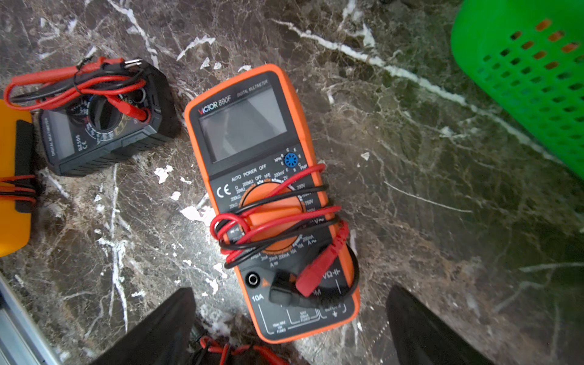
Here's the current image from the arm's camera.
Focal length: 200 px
Which horizontal direction should the bright green basket at x=518, y=41 be moved so that it is in the centre of the image, not off to one side?
Options: left | right
Answer: left
Would a person carrying the orange multimeter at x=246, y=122 over to the bright green basket at x=518, y=41 have to move it toward the right or the left side of the photo?
Options: left | right
Answer: right
For moving the bright green basket at x=518, y=41 to the orange multimeter, state the direction in the image: up or down.
Options: down | up
Answer: down
